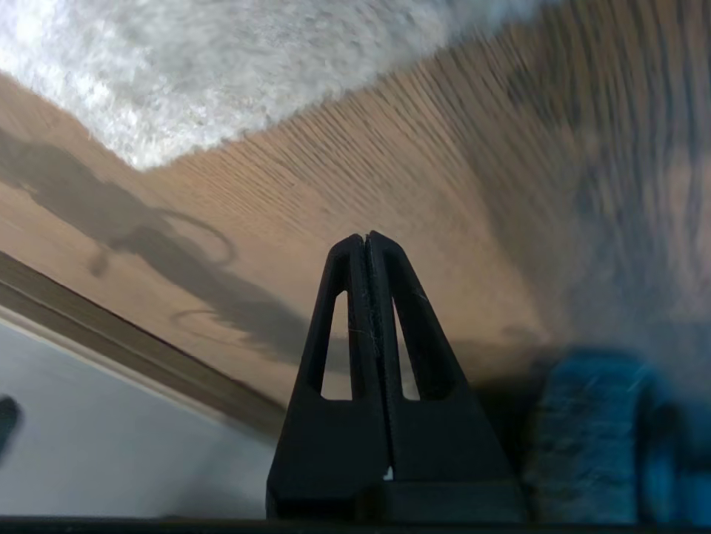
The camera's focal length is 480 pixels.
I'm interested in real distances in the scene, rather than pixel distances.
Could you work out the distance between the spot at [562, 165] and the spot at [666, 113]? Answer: Looks like 3.9 centimeters.
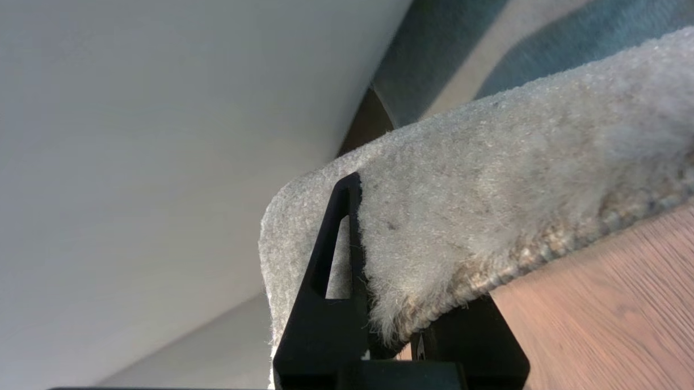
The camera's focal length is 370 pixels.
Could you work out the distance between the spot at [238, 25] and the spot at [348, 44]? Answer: Looks like 6.6 centimeters.
